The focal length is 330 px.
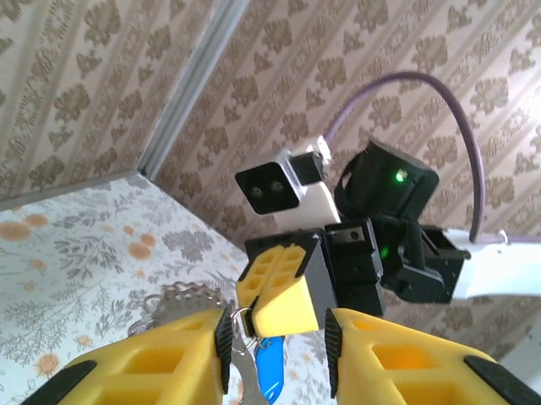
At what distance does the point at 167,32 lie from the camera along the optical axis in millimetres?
612

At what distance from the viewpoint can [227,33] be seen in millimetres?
718

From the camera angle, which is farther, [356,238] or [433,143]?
[433,143]

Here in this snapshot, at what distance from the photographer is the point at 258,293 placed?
19.7cm

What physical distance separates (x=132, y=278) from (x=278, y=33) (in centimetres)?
56.8

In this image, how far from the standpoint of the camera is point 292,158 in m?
0.235

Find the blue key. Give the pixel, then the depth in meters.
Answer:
(269, 371), 0.192 meters

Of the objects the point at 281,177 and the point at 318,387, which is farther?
the point at 318,387

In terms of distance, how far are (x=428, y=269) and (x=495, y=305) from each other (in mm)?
582

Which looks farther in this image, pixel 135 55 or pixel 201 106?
pixel 201 106

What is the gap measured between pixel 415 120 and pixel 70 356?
2.304ft

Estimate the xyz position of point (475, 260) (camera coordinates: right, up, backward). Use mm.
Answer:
(194, -55, -314)

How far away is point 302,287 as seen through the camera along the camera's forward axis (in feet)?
0.621

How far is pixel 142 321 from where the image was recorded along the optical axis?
466 millimetres

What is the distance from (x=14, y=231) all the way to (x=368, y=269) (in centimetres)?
49.4

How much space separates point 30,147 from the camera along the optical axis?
0.500 metres

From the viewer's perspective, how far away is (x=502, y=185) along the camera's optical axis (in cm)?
66.9

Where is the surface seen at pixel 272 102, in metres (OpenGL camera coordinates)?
(-0.002, 0.227, -0.741)
